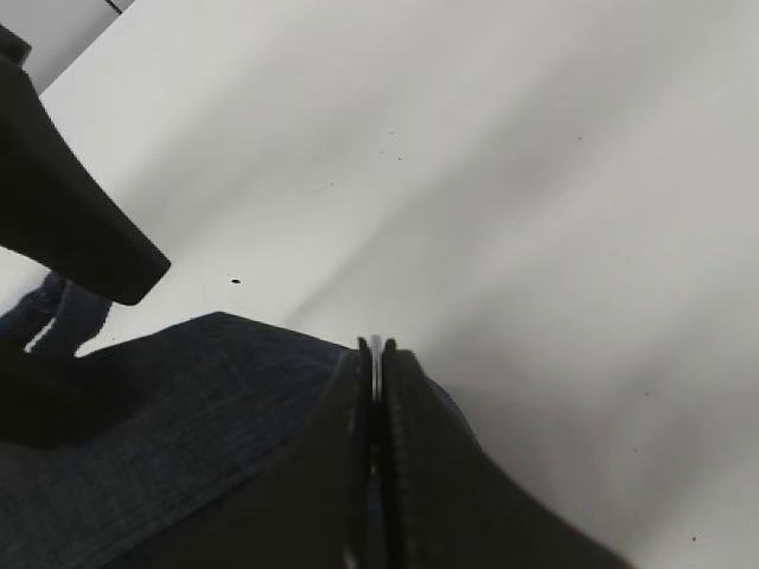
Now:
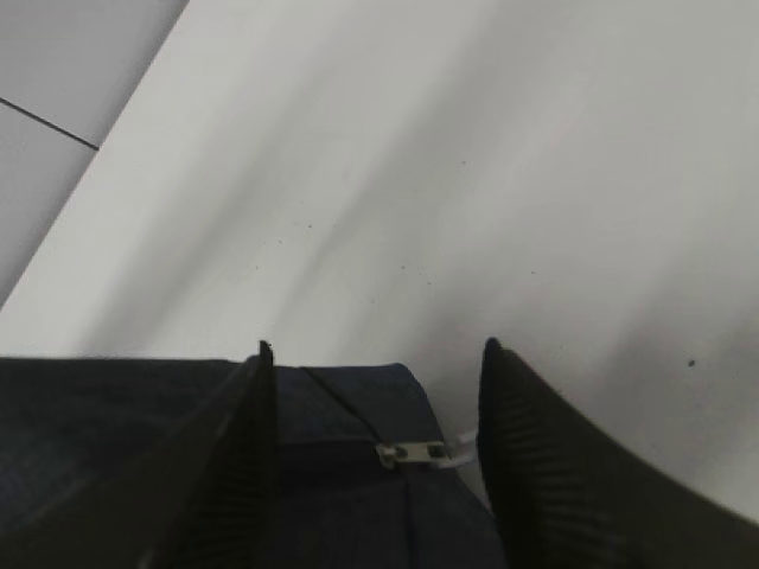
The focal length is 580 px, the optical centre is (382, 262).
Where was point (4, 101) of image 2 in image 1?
out of view
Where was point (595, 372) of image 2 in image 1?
[691, 351]
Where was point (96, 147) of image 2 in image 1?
[121, 11]
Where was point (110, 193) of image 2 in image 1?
[141, 67]
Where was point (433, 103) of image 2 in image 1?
[554, 80]
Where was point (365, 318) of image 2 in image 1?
[459, 261]
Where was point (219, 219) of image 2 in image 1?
[290, 130]
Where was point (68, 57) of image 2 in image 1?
out of view
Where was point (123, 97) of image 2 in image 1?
out of view
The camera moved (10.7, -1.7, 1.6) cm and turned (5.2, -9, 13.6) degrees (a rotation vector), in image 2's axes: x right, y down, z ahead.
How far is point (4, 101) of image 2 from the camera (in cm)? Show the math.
Match in image 1: out of view, so can't triangulate
Estimated depth ≈ 62.9 cm
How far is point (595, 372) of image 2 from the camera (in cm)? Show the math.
Match in image 1: (691, 351)
Lens distortion: small
Without the rotation = (691, 351) rotated by (-5.2, 9, -13.6) degrees = (846, 321)
Disparity in x = 846 − 595 = 251 px
Pixels from centre = 846 − 382 = 464 px
Depth = (focal length × move right − pixels from centre × move ahead) / disparity = (580 × 10.7 − 464 × 1.6) / 251 = (6206 − 742.4) / 251 = 5463.6 / 251 = 21.8 cm
